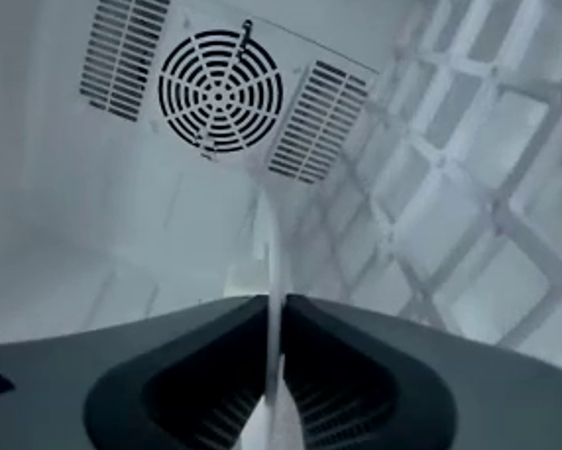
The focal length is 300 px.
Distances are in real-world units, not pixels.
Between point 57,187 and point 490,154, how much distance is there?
28.6cm

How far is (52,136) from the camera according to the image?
189 millimetres

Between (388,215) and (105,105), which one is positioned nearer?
(388,215)

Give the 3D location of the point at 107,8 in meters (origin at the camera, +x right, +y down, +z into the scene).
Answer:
(-0.114, -0.131, 0.140)

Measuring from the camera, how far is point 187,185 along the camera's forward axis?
0.222 meters

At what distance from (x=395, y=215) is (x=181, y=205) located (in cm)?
16.8

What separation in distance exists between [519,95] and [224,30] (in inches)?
6.12

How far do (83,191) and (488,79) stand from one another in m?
0.274

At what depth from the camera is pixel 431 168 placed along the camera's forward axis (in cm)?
10.7

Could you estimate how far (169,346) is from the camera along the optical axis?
0.245ft

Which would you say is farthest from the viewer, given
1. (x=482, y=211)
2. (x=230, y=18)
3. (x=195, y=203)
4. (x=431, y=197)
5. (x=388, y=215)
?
(x=195, y=203)

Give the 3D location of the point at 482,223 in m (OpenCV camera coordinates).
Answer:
(0.061, 0.002, 0.081)

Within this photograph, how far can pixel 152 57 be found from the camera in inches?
6.37

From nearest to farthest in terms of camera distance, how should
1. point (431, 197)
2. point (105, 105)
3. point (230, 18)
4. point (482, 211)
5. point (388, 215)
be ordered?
point (482, 211) → point (431, 197) → point (388, 215) → point (230, 18) → point (105, 105)

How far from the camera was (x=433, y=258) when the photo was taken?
98mm

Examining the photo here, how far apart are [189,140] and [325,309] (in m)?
0.150

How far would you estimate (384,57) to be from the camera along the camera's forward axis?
0.170 meters

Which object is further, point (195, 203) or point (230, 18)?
point (195, 203)

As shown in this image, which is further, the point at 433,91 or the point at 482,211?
the point at 433,91

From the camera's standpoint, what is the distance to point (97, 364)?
61 millimetres

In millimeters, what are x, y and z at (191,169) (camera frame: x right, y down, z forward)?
(-67, -39, 215)

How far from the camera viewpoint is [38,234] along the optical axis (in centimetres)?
22.4

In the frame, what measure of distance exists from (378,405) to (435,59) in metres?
0.137
